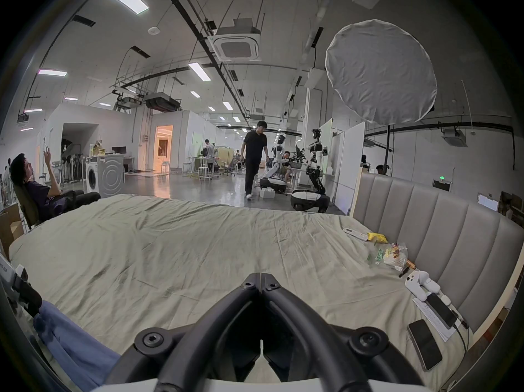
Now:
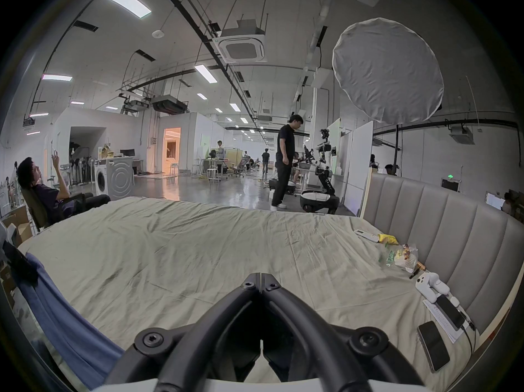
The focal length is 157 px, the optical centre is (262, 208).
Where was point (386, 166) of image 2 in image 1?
[377, 167]
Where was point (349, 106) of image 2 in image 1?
[342, 107]
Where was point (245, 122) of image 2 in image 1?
[237, 121]
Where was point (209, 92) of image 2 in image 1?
[202, 91]
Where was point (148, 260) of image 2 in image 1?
[135, 257]
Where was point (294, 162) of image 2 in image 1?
[285, 161]
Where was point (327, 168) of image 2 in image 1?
[317, 168]
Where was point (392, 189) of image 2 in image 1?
[382, 188]
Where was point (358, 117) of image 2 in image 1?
[351, 118]
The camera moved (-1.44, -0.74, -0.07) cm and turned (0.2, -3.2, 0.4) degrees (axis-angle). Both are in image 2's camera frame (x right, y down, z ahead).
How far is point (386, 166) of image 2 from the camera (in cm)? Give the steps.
In image 1: (377, 167)
Lens distortion: too large to triangulate
Depth ~ 310.0 cm
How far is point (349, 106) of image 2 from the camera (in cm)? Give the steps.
In image 1: (342, 107)
Lens distortion: too large to triangulate
Depth ~ 511.9 cm
